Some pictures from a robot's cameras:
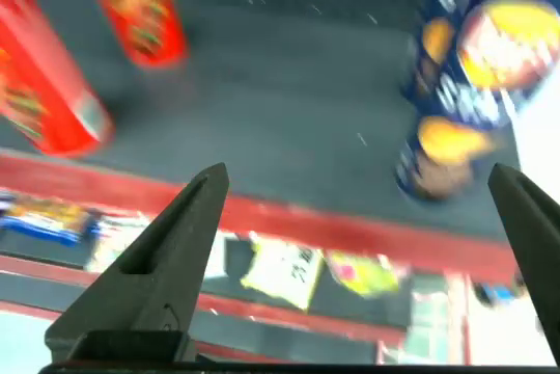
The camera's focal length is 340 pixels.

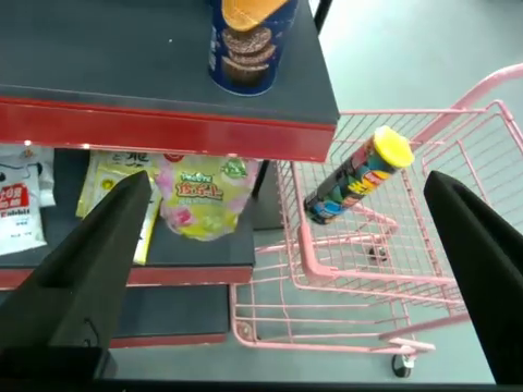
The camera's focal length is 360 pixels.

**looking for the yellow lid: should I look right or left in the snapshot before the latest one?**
Right.

